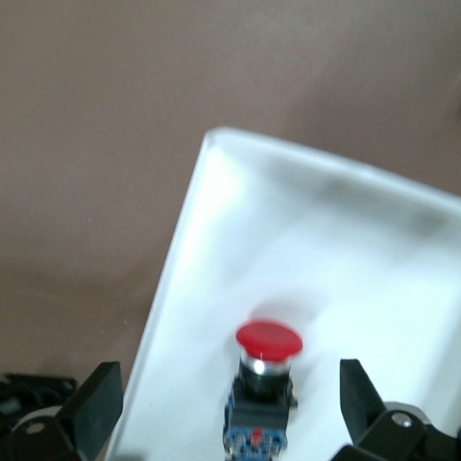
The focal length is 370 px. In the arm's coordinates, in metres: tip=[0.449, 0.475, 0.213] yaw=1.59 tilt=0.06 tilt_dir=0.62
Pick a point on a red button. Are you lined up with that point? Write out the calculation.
Red button: pixel (266, 340)
Going straight down, the gripper lands at: (232, 316)
Error right in the image ~ 0.019 m
Error up in the image ~ -0.006 m
Image right, in the arm's axes = (cos(yaw), sin(yaw)) = (cos(1.59), sin(1.59)) = (-0.019, 1.000)
Image up, in the arm's axes = (-sin(yaw), cos(yaw)) = (-1.000, -0.019)
Move = error right * image right + error up * image up = 0.019 * (-0.019, 1.000) + (-0.006) * (-1.000, -0.019) = (0.006, 0.019) m
New position = tip + move = (0.449, 0.475) + (0.006, 0.019) = (0.455, 0.494) m
Length of the move = sqrt(0.006**2 + 0.019**2) = 0.01992 m
Lined up (within 0.02 m)? 0.01992 < 0.02, so yes
